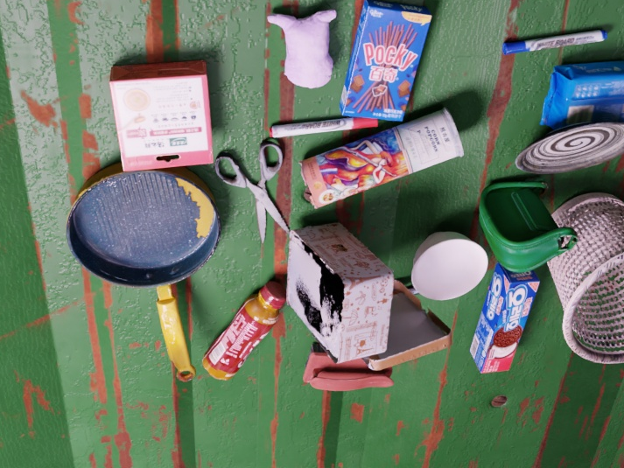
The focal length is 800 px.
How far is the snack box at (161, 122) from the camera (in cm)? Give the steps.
Edges: (161, 62), (161, 169)
Actual size across the view ≈ 13.2 cm
Apparent size = 169 − 62 = 107 px
Distance = focal length × actual size ÷ apparent size = 800 × 13.2 ÷ 107 = 98.7 cm
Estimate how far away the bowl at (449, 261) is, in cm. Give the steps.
Edges: (412, 265), (488, 265)
Actual size across the view ≈ 11.5 cm
Apparent size = 488 − 412 = 76 px
Distance = focal length × actual size ÷ apparent size = 800 × 11.5 ÷ 76 = 121.1 cm
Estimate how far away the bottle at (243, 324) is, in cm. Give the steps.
Edges: (282, 284), (211, 375)
Actual size across the view ≈ 17.5 cm
Apparent size = √((282 − 211)² + (375 − 284)²) = 115 px
Distance = focal length × actual size ÷ apparent size = 800 × 17.5 ÷ 115 = 121.7 cm
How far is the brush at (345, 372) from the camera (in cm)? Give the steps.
Edges: (309, 355), (393, 385)
Actual size across the view ≈ 14.5 cm
Apparent size = √((393 − 309)² + (385 − 355)²) = 89 px
Distance = focal length × actual size ÷ apparent size = 800 × 14.5 ÷ 89 = 130.3 cm
